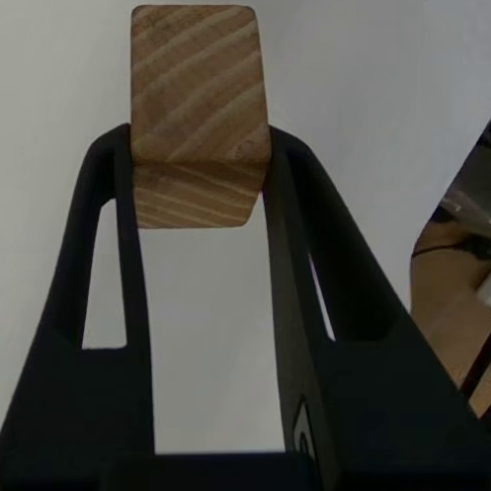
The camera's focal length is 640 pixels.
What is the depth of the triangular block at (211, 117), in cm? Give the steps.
Real span ≈ 2.6 cm
Opposite edges: (130, 117), (267, 117)
Span in the image = 267 - 130 = 137 px
Depth = focal length × real span / span in the image = 640 × 2.6 / 137 = 12.1 cm
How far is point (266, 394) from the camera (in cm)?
38.7
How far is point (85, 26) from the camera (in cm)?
29.2
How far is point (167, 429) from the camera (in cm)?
39.8
